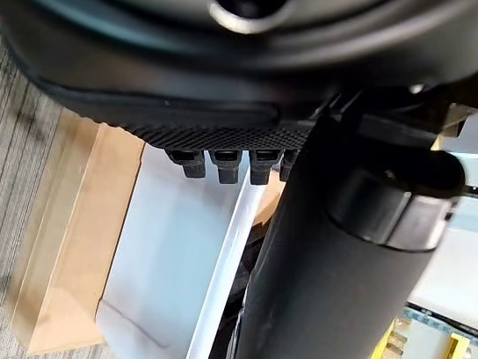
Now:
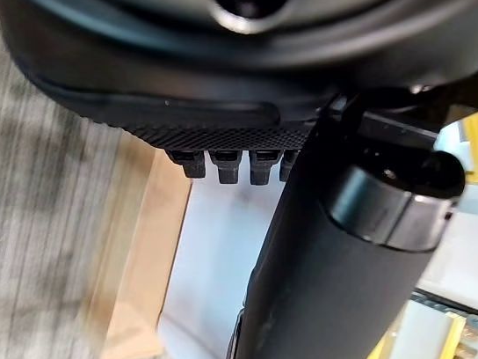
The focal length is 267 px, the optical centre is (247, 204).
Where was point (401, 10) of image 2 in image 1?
on the gripper
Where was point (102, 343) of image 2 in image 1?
[31, 334]
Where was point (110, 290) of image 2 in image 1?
[42, 274]
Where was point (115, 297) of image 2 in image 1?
[47, 283]
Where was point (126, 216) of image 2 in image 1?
[65, 193]
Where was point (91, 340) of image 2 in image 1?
[19, 332]
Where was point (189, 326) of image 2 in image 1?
[130, 312]
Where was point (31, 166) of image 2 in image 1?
out of view
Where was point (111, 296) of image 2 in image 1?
[42, 280]
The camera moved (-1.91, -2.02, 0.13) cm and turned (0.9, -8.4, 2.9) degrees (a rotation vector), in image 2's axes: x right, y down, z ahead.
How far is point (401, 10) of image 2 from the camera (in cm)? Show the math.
Match in image 1: it moves with the camera, so can't triangulate
Estimated depth ≈ 3.9 cm
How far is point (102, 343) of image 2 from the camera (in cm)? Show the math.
Match in image 1: (31, 334)
Lens distortion: small
With the camera's turn undone = (31, 334) rotated by (-0.9, 8.4, -2.9) degrees = (94, 335)
Shift in x = 94 - 102 = -8 px, too small to triangulate
Estimated depth ≈ 53.8 cm
